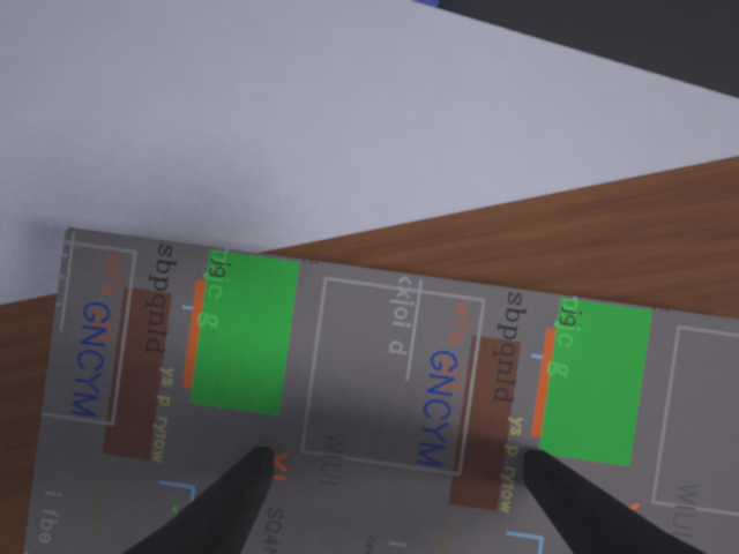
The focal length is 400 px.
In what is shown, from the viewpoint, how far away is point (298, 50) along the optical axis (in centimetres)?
16.1

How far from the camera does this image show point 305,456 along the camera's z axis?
128mm

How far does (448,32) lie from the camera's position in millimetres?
160

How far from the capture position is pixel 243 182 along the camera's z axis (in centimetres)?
16.1

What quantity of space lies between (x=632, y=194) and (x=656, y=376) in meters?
0.074

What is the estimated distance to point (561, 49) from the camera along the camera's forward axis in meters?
0.159

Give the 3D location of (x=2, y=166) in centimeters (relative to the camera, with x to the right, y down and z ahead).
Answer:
(-15.0, -4.5, 16.3)

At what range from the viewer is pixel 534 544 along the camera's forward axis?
127mm

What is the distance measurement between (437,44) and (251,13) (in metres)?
0.076

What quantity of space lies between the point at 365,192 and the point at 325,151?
2.3 centimetres

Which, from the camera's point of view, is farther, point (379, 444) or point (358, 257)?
point (358, 257)

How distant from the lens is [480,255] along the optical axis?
0.523ft

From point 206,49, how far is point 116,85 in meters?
0.040

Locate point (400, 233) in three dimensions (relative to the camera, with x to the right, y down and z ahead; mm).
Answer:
(12, -17, 160)

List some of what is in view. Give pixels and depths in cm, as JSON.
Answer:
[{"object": "book", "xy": [367, 404], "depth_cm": 12.8}]

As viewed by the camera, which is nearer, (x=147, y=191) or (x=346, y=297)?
(x=346, y=297)

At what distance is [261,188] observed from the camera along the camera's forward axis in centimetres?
16.1
